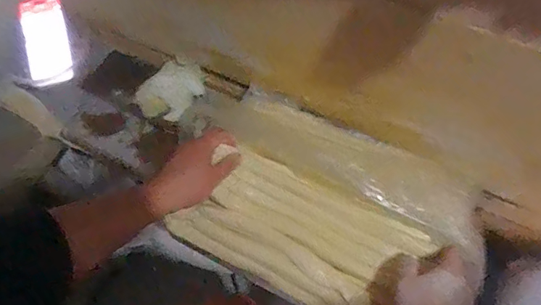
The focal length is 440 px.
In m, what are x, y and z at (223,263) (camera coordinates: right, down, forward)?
(-0.070, 0.166, 0.665)

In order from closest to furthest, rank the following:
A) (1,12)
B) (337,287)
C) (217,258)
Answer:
1. (337,287)
2. (217,258)
3. (1,12)

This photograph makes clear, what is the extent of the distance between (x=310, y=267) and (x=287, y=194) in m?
0.109

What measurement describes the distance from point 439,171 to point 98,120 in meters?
0.635

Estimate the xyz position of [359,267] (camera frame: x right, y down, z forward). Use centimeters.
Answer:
(12.2, 15.8, 61.0)

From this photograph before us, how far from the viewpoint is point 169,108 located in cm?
83.5

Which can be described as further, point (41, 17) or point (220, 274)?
point (41, 17)

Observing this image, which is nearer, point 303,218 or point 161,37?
point 303,218

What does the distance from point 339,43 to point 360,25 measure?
45 millimetres

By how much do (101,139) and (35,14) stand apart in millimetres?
300

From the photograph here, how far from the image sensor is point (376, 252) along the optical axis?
612 millimetres

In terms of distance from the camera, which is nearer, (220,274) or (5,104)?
(220,274)

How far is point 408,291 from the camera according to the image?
1.612 feet

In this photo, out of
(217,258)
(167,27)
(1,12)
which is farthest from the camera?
(1,12)

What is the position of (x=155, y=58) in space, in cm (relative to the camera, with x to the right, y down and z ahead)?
(-23.5, -19.2, 90.6)

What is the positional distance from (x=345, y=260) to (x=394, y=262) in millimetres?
69

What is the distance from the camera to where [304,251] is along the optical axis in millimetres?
629

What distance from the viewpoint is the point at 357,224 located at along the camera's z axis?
2.076ft

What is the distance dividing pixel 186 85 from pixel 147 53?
14.4cm

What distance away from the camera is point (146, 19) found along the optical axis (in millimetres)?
864

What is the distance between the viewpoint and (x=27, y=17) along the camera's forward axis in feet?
2.973

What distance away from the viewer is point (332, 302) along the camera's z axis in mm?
610

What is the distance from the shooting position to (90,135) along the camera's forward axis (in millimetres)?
868
